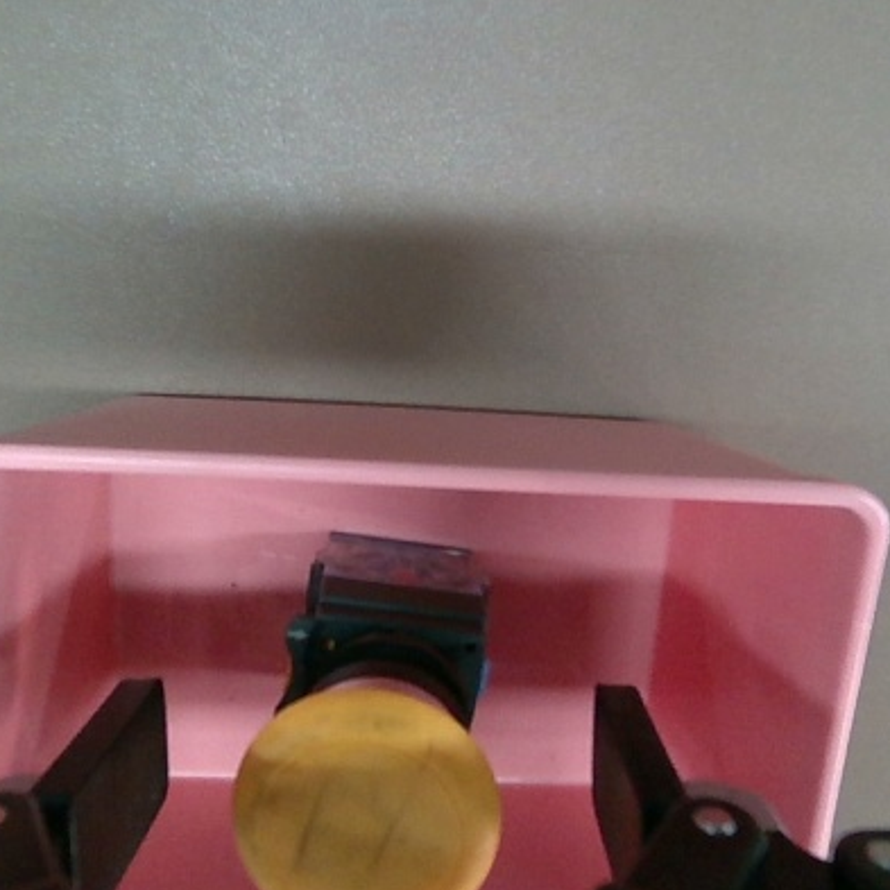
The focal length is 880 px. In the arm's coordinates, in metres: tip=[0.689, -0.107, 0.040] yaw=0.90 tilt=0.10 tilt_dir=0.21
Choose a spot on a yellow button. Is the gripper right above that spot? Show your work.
Yellow button: at (368, 814)
Spot straight below the gripper: (387, 718)
Gap right in the image: about -0.004 m
Gap up in the image: about 0.011 m (measured in the arm's xy plane; from this camera angle, the point appears below the landing spot)
Image right, in the arm's axes = (cos(yaw), sin(yaw)) = (cos(0.90), sin(0.90)) = (0.622, 0.783)
Image up, in the arm's axes = (-sin(yaw), cos(yaw)) = (-0.783, 0.622)
Move = gap right * image right + gap up * image up = -0.004 * (0.622, 0.783) + 0.011 * (-0.783, 0.622) = (-0.011, 0.004) m
New position = tip + move = (0.689, -0.107) + (-0.011, 0.004) = (0.678, -0.103) m
Length of the move = sqrt((-0.011)^2 + 0.004^2) = 0.012 m
Lined up (within 0.02 m)? 0.012 < 0.02, so yes
